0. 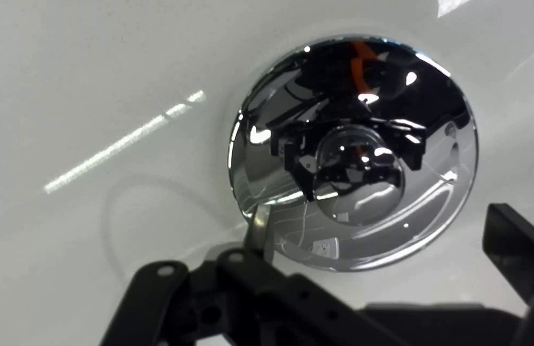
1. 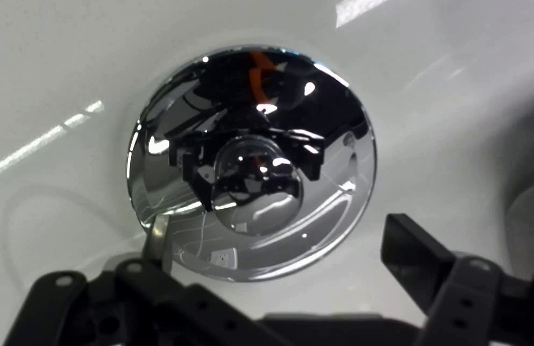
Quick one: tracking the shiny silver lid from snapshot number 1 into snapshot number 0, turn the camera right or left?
right
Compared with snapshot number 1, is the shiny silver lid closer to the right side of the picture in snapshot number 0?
yes
